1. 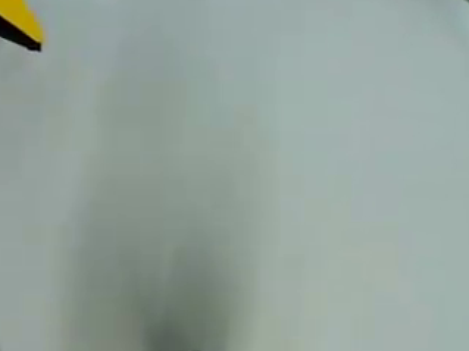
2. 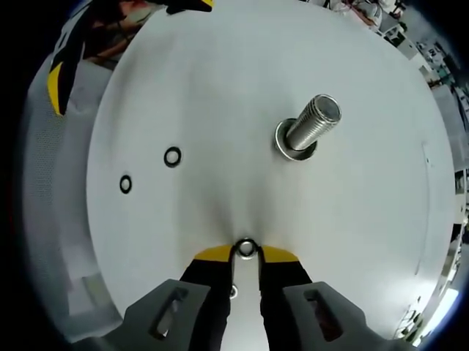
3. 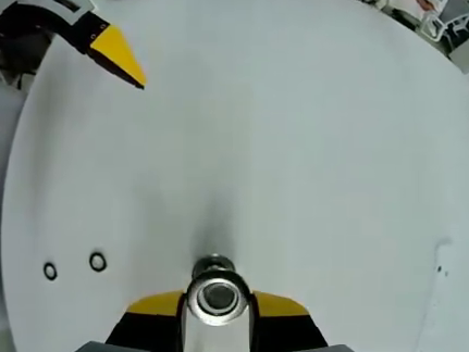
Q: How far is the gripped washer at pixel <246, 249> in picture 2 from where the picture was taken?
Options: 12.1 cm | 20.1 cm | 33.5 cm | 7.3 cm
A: 12.1 cm
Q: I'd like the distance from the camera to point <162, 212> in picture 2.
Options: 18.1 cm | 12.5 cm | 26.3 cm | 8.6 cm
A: 12.5 cm
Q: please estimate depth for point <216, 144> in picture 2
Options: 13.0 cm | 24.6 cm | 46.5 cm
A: 13.0 cm
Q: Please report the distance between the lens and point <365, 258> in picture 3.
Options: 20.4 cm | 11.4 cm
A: 20.4 cm
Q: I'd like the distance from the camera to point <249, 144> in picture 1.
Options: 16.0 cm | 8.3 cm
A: 16.0 cm
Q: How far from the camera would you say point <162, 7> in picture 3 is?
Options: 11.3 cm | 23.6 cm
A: 23.6 cm
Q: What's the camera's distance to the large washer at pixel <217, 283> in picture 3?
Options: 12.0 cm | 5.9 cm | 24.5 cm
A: 12.0 cm
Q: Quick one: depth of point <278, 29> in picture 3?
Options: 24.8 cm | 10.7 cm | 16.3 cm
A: 24.8 cm
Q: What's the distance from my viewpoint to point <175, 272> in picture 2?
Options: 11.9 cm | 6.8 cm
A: 11.9 cm
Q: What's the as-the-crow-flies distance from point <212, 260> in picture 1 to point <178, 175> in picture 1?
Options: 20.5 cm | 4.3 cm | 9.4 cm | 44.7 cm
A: 4.3 cm
